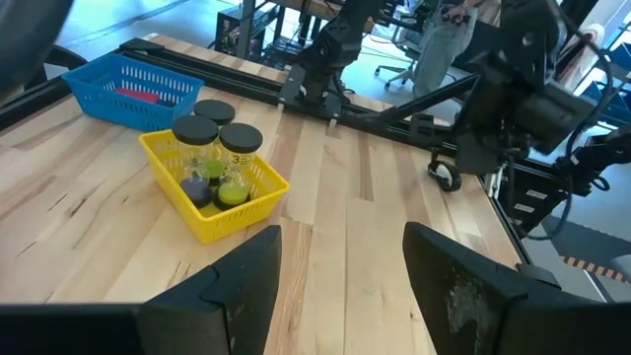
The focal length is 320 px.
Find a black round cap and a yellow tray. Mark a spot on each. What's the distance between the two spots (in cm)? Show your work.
Black round cap: at (240, 136), depth ≈ 34.2 cm
Yellow tray: at (213, 223), depth ≈ 31.8 cm
Difference across the image ≈ 9.2 cm
Depth difference = 34.2 − 31.8 = 2.4 cm
Straight-line distance = √(difference across the image² + depth difference²) = √(9.2² + 2.4²) = 9.5 cm
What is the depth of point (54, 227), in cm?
31.3
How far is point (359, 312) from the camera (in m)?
0.334
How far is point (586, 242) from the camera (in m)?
1.948
